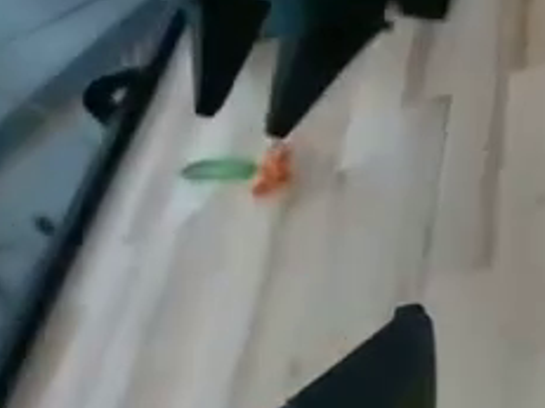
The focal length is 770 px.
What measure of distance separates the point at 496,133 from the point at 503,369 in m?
0.166

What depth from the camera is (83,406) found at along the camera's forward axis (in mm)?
576

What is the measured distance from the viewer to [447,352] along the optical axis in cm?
39.5

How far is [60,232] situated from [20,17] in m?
4.192

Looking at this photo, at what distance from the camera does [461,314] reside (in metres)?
0.403

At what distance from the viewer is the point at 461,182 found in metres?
0.463

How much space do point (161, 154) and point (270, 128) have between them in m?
0.350

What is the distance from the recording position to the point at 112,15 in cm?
383.4

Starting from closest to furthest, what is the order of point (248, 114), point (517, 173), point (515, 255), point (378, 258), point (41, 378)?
point (515, 255) < point (517, 173) < point (378, 258) < point (41, 378) < point (248, 114)

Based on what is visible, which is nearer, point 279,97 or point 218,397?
point 279,97

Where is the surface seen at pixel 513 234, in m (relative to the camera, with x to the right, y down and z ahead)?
(0.133, 0.017, 0.411)

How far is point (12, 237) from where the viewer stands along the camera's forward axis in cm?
299.5

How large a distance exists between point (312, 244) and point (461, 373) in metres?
0.166

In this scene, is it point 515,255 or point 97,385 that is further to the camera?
point 97,385

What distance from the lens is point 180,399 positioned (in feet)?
1.682

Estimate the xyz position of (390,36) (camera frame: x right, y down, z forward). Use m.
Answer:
(0.095, -0.134, 0.610)

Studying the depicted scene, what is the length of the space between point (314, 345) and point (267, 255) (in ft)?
0.324

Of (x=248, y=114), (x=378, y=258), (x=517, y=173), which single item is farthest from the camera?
(x=248, y=114)

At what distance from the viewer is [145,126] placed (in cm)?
78.6

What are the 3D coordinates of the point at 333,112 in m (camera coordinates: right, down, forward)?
(0.049, -0.071, 0.597)

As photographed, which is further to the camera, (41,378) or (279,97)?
(41,378)

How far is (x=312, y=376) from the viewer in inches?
17.70

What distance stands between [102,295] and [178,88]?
0.239 meters
